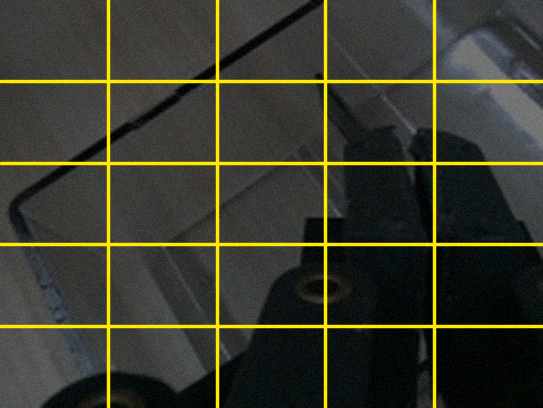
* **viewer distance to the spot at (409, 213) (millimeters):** 78
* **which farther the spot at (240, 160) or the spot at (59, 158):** spot at (59, 158)
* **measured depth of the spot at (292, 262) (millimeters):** 150
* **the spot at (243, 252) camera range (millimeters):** 155
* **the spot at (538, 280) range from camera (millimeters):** 68
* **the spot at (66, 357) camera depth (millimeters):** 159
